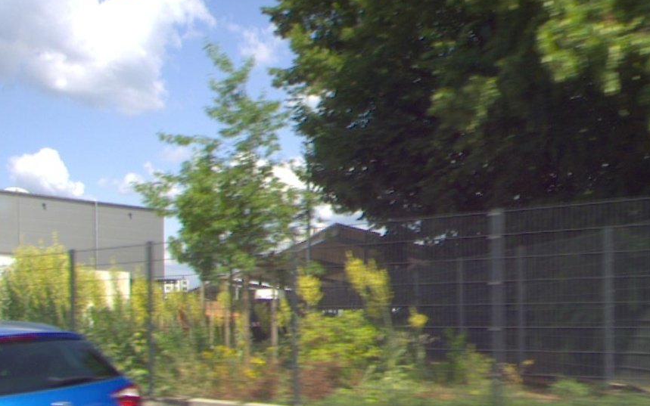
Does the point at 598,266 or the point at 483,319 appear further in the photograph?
the point at 483,319

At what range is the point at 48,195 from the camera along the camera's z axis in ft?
209

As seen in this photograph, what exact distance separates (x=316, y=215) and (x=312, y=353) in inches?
164

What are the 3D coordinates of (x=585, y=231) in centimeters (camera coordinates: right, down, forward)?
(441, 41, 1220)

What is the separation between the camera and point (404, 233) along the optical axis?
21.5 m

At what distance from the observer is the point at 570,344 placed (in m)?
11.6

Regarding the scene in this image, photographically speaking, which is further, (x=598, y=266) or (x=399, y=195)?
(x=399, y=195)

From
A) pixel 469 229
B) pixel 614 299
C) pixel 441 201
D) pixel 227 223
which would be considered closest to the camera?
pixel 614 299

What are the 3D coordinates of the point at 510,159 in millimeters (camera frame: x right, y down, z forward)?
(3638, -846, 14453)

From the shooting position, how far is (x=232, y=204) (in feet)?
45.6

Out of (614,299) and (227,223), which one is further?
(227,223)

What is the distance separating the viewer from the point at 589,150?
12.5 meters

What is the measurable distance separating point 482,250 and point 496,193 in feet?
5.59

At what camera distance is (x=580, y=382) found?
10.2 m

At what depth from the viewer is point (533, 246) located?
14.4 metres

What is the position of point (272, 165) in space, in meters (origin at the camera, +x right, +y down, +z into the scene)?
(-0.87, -0.60, 13.64)

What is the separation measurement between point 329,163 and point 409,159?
3.26m

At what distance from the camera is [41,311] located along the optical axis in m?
14.8

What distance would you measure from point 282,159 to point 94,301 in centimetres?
407

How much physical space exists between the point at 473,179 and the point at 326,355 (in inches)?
338

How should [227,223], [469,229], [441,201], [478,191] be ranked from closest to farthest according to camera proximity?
[227,223] → [441,201] → [469,229] → [478,191]

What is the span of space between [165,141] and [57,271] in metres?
2.82

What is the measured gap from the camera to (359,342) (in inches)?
420
